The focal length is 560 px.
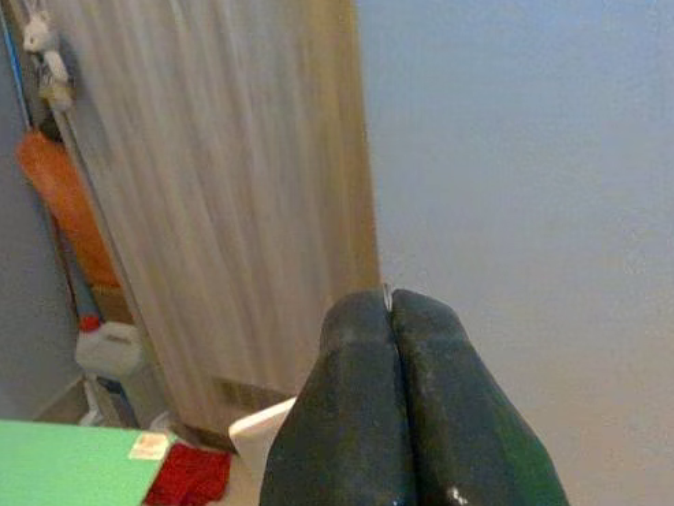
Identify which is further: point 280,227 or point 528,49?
point 280,227

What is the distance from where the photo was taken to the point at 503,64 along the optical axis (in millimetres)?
383

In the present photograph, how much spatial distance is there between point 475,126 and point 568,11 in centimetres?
9.4

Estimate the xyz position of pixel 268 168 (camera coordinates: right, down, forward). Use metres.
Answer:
(-0.086, -0.106, 0.712)

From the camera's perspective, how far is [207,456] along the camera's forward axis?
3.405 feet

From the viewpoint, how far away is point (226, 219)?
2.550 ft

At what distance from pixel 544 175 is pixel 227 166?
443 millimetres

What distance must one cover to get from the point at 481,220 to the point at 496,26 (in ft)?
0.474

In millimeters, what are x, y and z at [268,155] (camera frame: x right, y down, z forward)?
(-85, -122, 702)

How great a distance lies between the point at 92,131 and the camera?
79.4 centimetres

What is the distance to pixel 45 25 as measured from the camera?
716mm

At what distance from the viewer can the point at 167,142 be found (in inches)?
29.66

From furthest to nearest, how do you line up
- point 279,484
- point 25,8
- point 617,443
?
1. point 25,8
2. point 617,443
3. point 279,484

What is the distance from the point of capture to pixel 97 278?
3.496 feet

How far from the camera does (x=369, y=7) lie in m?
0.398

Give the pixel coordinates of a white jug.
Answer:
(115, 353)

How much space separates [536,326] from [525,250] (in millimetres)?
73

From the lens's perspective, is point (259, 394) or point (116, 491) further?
point (259, 394)
